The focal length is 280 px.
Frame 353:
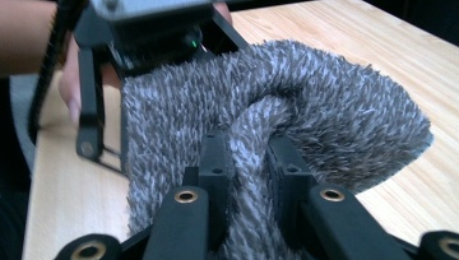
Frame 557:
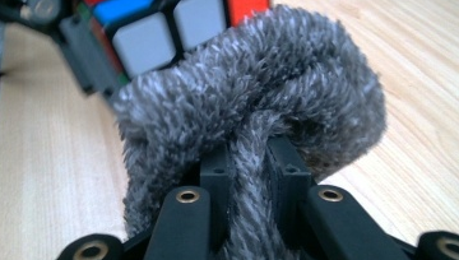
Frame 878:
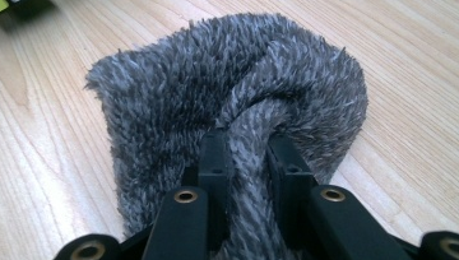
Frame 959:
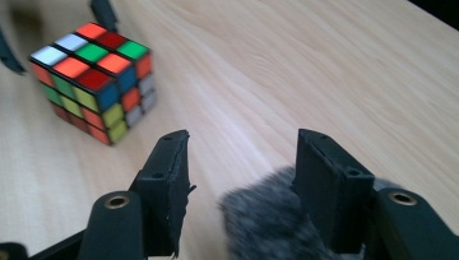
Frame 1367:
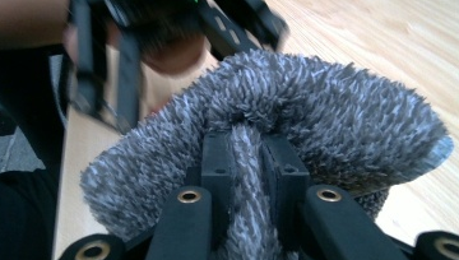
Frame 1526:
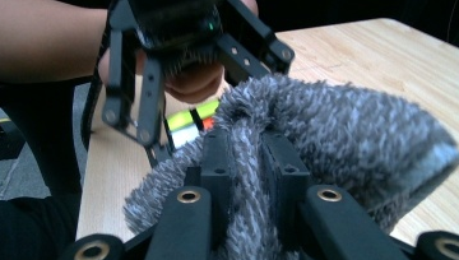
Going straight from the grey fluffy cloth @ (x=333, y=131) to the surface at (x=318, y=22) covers 114.9 cm.
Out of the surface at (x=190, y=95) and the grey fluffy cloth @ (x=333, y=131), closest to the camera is the grey fluffy cloth @ (x=333, y=131).
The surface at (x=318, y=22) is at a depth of 110.8 cm.
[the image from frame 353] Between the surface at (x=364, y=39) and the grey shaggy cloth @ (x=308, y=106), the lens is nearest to the grey shaggy cloth @ (x=308, y=106).
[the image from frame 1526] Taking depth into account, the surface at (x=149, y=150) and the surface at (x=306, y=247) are 10.3 cm apart.
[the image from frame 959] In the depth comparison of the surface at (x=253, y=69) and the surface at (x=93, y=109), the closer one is the surface at (x=93, y=109).
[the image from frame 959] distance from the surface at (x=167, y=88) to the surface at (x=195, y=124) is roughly 4.8 cm
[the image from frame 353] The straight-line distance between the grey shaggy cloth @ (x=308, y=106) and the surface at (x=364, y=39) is 43.0 cm.
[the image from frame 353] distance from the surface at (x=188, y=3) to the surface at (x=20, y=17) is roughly 21.4 cm
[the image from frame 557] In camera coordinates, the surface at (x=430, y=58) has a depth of 32.0 cm.
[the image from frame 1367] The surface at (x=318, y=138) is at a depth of 9.6 cm.
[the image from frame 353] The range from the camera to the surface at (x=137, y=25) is 10.5 cm.
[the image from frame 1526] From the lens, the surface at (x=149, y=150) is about 14.8 cm away.
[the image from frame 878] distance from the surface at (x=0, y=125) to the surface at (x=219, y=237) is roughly 14.4 cm
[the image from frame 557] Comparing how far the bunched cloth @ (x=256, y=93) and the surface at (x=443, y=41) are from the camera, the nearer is the bunched cloth @ (x=256, y=93).
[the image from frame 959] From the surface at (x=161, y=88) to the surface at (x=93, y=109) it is 8.1 cm.
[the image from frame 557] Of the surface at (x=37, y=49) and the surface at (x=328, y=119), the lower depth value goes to the surface at (x=328, y=119).
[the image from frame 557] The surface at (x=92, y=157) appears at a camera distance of 21.2 cm.
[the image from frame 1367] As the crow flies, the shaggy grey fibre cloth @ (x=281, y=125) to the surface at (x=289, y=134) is 0.4 cm.
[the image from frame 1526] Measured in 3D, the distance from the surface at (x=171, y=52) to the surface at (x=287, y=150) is 10.4 cm.
